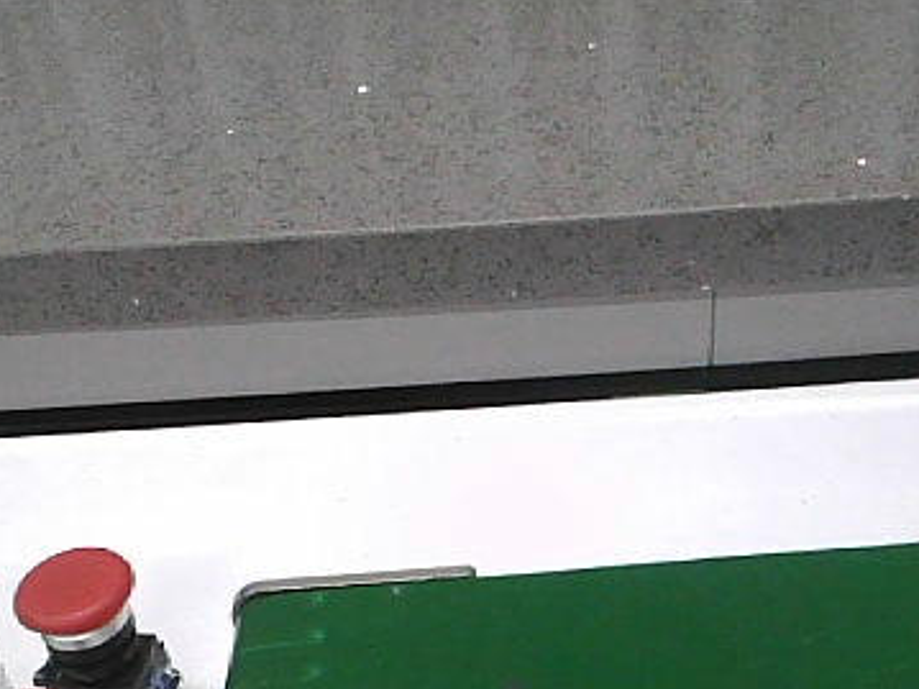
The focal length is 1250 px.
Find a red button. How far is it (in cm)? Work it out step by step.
Location: (78, 590)
Edge pixels: (16, 591), (129, 591)
Span in pixels = 129 - 16 = 113 px
Real span ≈ 3.7 cm
Distance = focal length * real span / span in pixels = 1250 * 3.7 / 113 = 40.9 cm
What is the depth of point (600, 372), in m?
0.594
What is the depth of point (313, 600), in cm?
40.4
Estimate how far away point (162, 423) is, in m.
0.612
